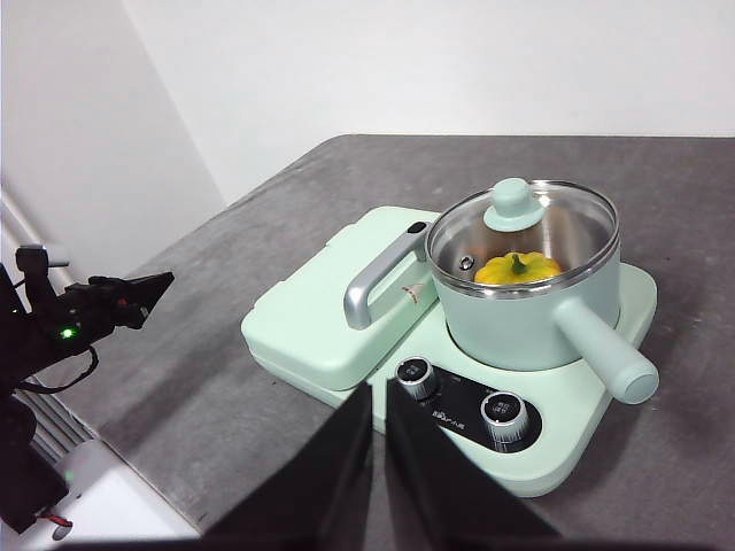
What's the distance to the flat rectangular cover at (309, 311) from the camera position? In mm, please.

525 mm

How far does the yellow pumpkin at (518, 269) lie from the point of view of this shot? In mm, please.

441 mm

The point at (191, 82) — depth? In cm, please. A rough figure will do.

148 cm

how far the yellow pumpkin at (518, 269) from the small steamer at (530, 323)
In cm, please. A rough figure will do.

6 cm

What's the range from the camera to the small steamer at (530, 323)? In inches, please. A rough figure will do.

16 in

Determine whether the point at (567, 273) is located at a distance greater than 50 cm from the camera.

No

